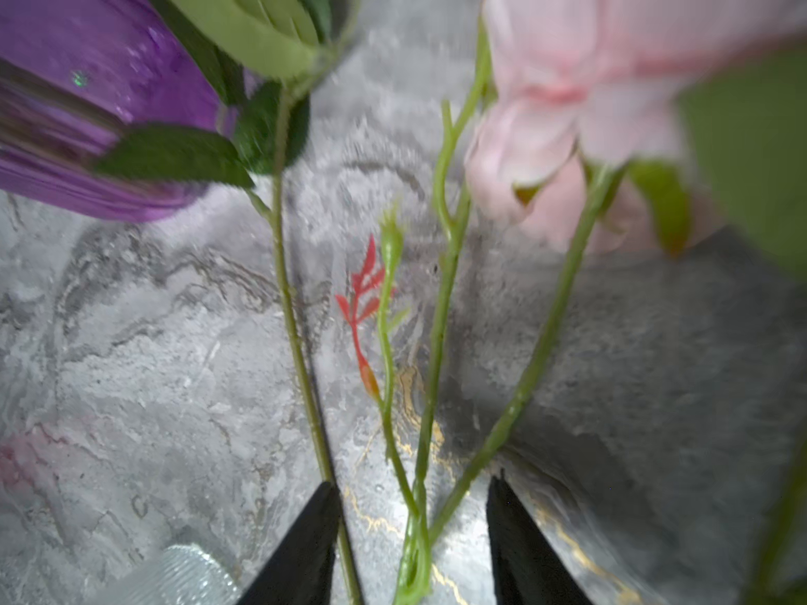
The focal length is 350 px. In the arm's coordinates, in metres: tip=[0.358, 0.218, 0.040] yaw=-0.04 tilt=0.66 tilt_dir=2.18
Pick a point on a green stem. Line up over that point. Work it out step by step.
Green stem: at (763, 572)
Where the gripper would land: (445, 458)
Error right in the picture ≈ 0.085 m
Error up in the picture ≈ -0.014 m
Picture right, in the arm's axes = (cos(yaw), sin(yaw)) = (cos(-0.04), sin(-0.04)) = (0.999, -0.040)
Picture up, in the arm's axes = (-sin(yaw), cos(yaw)) = (0.040, 0.999)
Move = error right * picture right + error up * picture up = 0.085 * (0.999, -0.040) + (-0.014) * (0.040, 0.999) = (0.084, -0.017) m
New position = tip + move = (0.358, 0.218) + (0.084, -0.017) = (0.442, 0.201) m
Length of the move = sqrt(0.084^2 + (-0.017)^2) = 0.086 m
Already lined up (within 0.02 m)? 0.086 >= 0.02, so no
